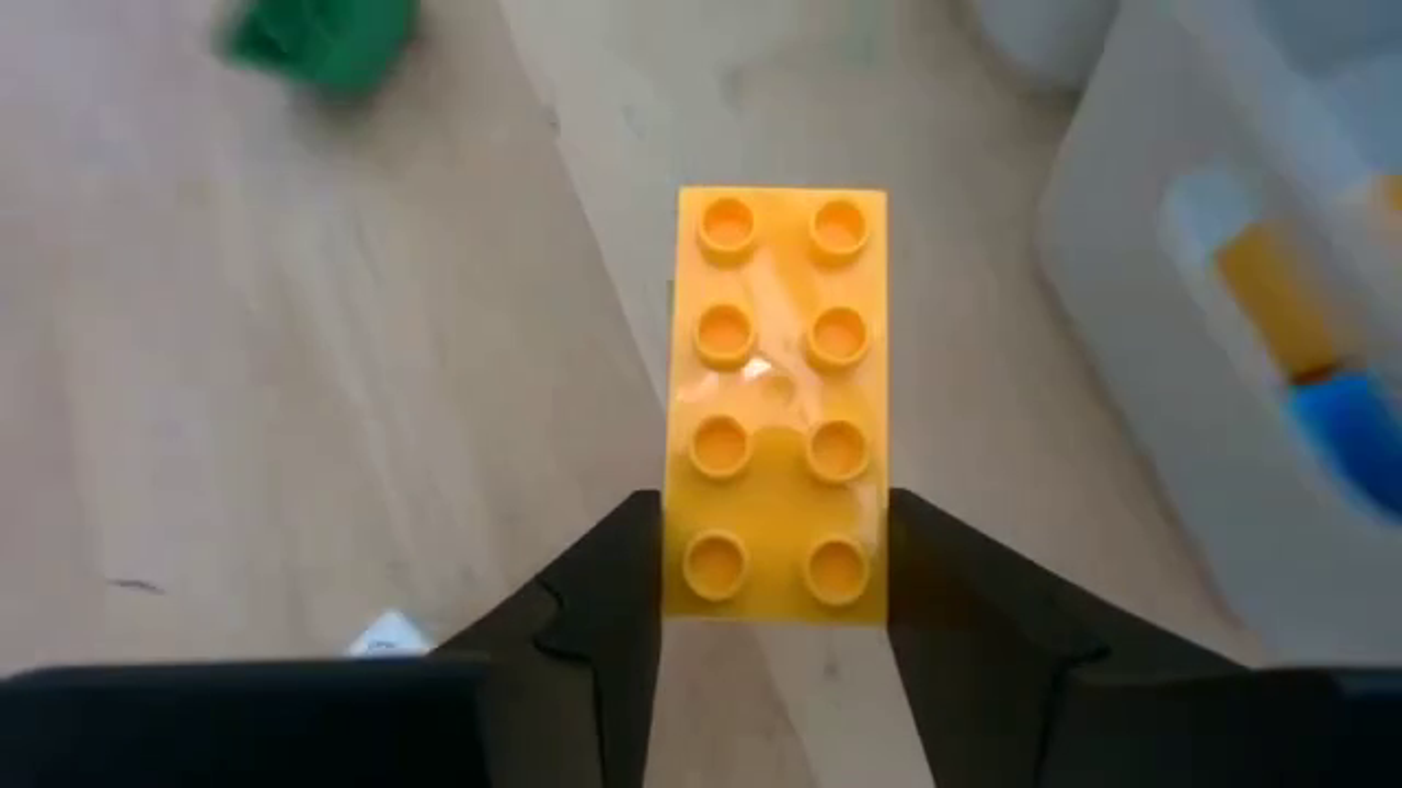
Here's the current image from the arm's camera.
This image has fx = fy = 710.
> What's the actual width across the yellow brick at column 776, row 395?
Maybe 1.2 in.
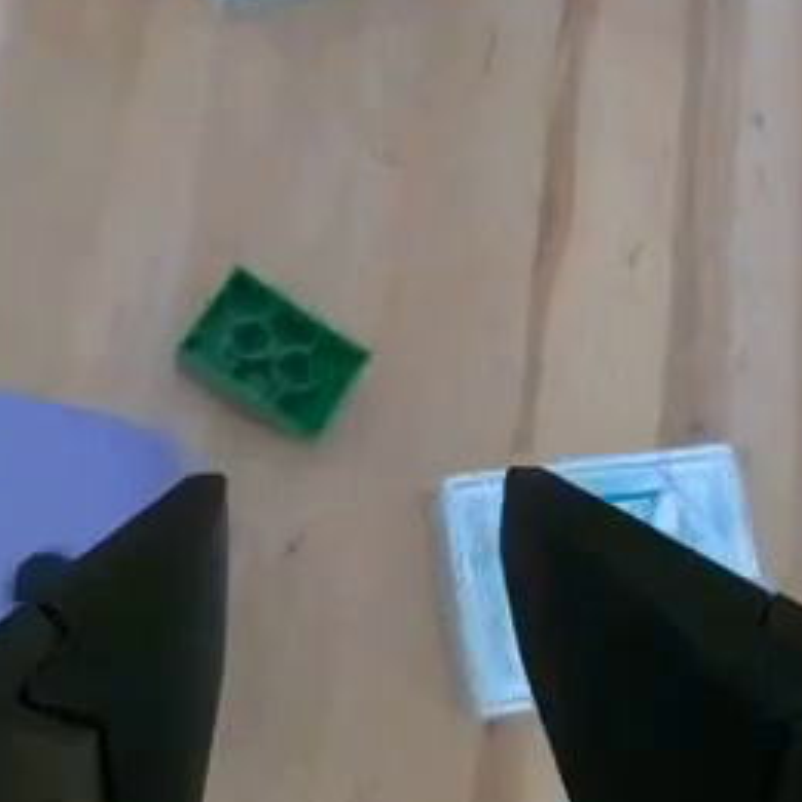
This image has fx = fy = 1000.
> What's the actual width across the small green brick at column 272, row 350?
Maybe 1.8 in.
